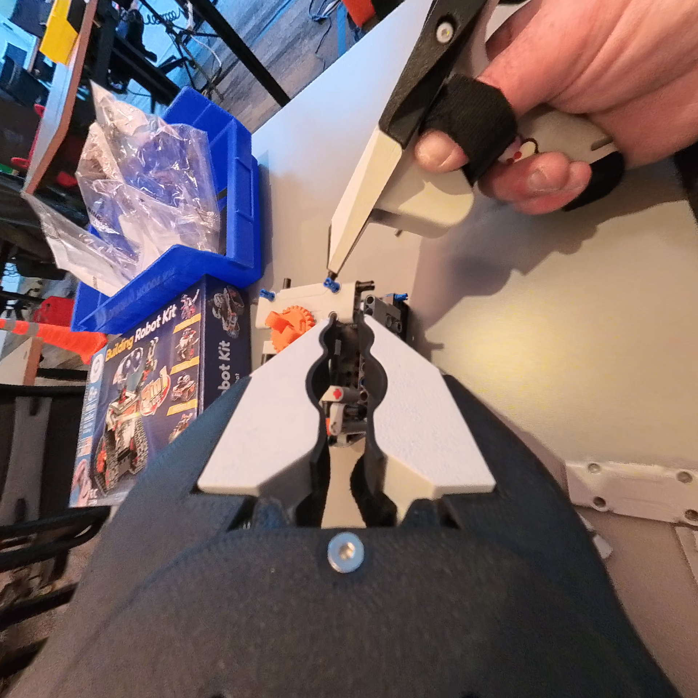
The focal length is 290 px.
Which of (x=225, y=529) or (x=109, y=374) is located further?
(x=109, y=374)

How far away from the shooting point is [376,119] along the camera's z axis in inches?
11.67

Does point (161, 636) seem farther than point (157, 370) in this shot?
No

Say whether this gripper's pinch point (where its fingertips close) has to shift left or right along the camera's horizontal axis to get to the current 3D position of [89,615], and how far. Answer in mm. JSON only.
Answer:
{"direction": "left", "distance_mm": 41}

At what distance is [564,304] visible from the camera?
0.179 m

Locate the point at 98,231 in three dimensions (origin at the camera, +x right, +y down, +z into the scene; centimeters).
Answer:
(-33.2, -15.5, 38.8)

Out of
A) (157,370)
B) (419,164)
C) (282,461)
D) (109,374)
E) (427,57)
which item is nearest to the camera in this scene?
(282,461)

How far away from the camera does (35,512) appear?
0.886 meters

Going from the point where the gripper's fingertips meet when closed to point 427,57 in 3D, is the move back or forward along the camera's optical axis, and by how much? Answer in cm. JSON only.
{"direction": "back", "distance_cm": 4.0}

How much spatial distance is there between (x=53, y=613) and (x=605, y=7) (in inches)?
131.32

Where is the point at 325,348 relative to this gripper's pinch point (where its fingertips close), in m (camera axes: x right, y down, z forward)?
(-0.009, 0.015, -0.041)

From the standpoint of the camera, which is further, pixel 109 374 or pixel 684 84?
pixel 109 374

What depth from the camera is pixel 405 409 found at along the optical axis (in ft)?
0.269

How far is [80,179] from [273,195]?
0.223 meters

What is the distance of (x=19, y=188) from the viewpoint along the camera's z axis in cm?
215.8

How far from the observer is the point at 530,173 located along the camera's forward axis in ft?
0.464

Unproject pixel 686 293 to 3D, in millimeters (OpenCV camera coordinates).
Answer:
(173, -29, 150)

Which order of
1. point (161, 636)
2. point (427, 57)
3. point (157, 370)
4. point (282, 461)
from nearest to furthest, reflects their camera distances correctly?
point (161, 636)
point (282, 461)
point (427, 57)
point (157, 370)

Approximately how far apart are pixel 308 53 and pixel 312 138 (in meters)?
2.002

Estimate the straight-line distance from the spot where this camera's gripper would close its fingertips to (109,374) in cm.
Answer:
42.5

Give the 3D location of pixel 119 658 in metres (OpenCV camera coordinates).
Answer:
(-0.030, 0.041, 0.039)

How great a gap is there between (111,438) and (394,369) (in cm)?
42.0

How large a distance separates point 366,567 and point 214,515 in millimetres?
31

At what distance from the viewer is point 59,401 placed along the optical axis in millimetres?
1055

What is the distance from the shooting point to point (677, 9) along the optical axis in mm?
97

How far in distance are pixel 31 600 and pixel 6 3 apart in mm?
5146

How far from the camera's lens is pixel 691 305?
0.488 ft
